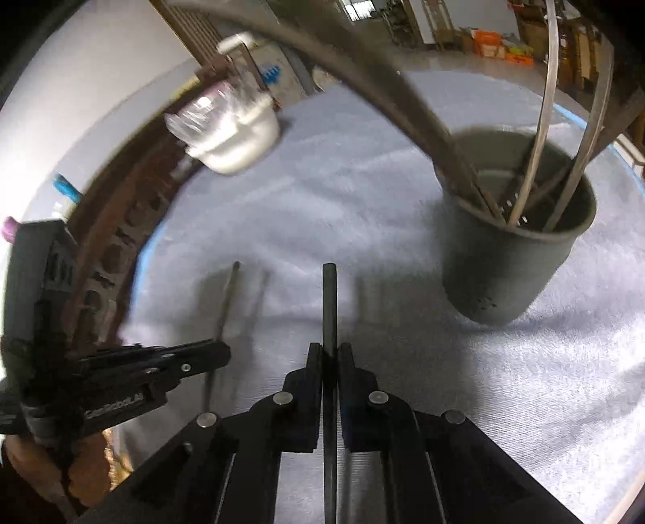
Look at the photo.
- Work out how far point column 329, row 121 is from the camera's viewpoint.
A) 65 cm
B) 37 cm
- B
- I want the one farther from the camera, point column 214, row 240 or point column 321, row 75.
A) point column 321, row 75
B) point column 214, row 240
- A
- How far is point column 346, row 197 from me, looking through this camera?
A) 5 cm
B) 55 cm
C) 12 cm
D) 25 cm
- D
- Let me know the depth of point column 229, row 439.
A) 6 cm
B) 11 cm
C) 21 cm
- A
